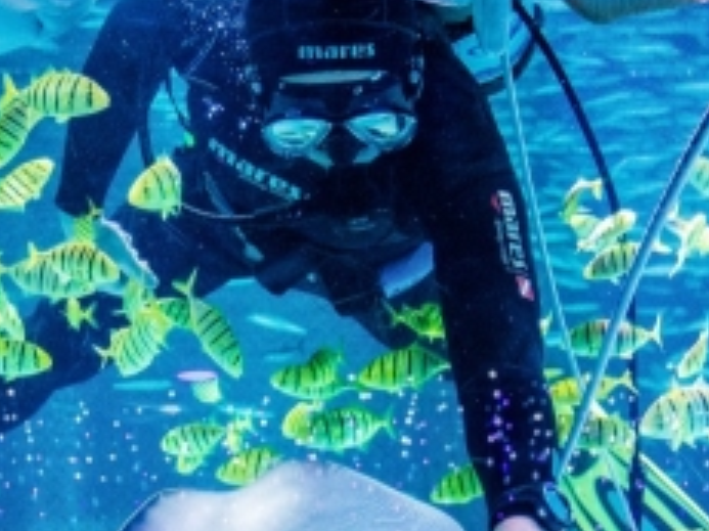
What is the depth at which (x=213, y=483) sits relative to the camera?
56.6 feet

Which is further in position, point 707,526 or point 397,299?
point 707,526

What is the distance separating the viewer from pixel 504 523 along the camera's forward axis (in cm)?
223

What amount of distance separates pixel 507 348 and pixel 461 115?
1.90 feet

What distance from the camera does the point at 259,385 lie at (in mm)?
19577

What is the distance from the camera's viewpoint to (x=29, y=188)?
4.13m

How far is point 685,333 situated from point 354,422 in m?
13.7

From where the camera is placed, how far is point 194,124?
329 centimetres

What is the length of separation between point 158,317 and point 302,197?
91 centimetres

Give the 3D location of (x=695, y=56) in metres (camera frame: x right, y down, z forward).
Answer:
(2.82, -1.72, 10.83)

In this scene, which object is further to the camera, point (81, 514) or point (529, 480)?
point (81, 514)

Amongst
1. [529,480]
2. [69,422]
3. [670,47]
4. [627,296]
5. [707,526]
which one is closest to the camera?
[627,296]

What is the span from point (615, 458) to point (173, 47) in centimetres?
257

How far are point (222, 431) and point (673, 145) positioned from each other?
8490 millimetres

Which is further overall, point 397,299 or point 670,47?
point 670,47

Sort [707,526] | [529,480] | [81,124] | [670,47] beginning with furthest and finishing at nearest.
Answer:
1. [670,47]
2. [707,526]
3. [81,124]
4. [529,480]

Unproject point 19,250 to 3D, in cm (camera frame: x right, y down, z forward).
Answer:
(-407, -19, 1439)

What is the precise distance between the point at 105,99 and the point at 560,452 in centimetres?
181

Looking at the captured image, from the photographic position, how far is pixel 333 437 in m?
4.28

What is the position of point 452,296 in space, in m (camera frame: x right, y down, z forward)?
(0.20, 0.07, 2.63)

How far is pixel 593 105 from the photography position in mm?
11648

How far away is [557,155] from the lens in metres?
12.8

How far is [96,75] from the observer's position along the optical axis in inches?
142
